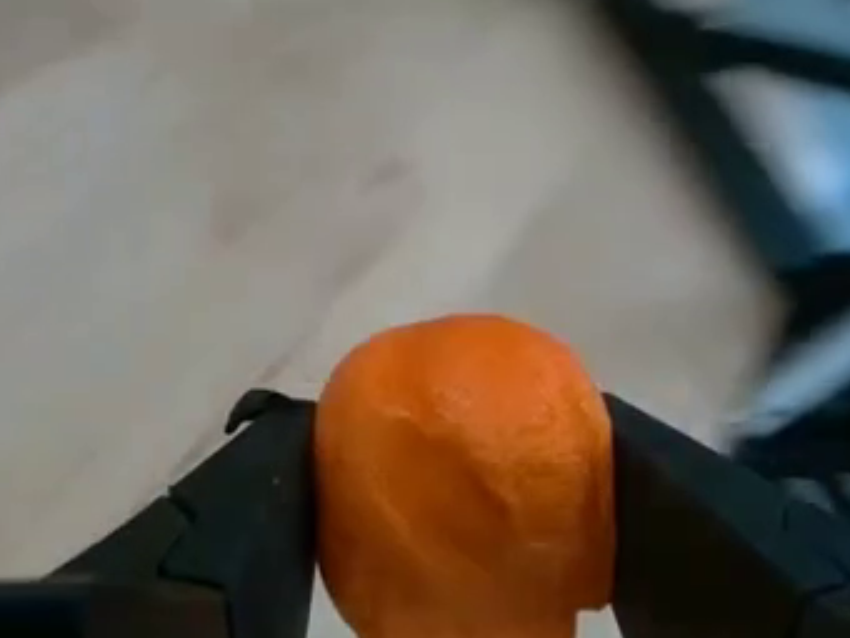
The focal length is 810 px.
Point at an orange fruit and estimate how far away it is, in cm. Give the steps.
Pixel: (461, 414)
Edges: (318, 497), (611, 497)
Span in the image = 611 - 318 = 293 px
Real span ~ 3.2 cm
Distance from the camera = focal length * real span / span in the image = 810 * 3.2 / 293 = 8.8 cm
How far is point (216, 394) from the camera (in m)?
0.300
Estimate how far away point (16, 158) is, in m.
0.280
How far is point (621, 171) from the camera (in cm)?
48.4
